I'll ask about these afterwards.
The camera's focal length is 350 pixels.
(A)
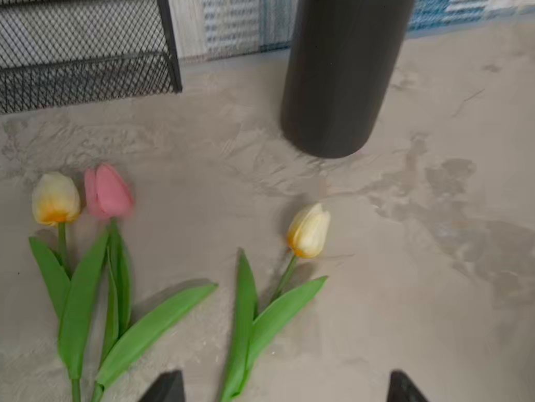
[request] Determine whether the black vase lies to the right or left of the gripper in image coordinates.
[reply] Right
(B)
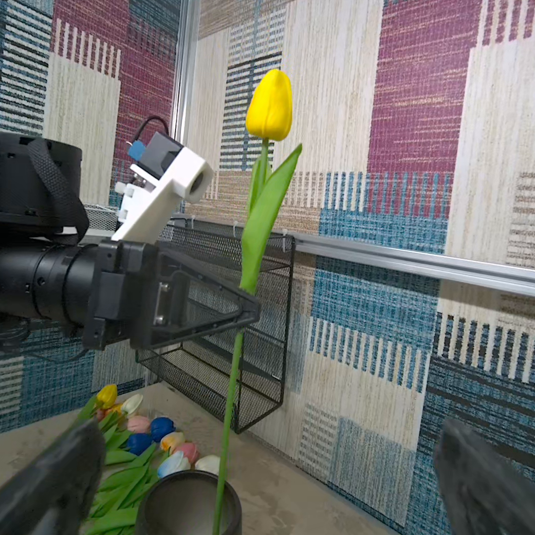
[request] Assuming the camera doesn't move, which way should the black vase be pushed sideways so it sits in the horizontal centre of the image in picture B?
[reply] Right
